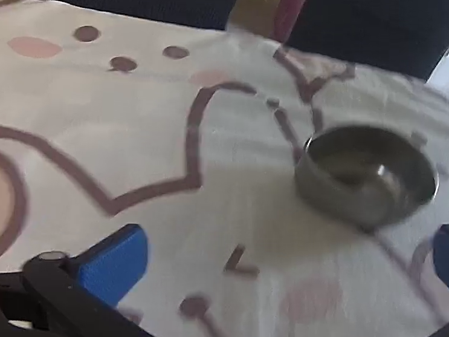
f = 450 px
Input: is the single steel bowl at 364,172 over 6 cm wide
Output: yes
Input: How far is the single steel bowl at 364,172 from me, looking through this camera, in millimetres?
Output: 383
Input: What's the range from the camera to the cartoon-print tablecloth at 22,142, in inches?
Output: 11.4
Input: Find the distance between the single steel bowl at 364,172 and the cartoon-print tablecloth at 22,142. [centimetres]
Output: 27.7
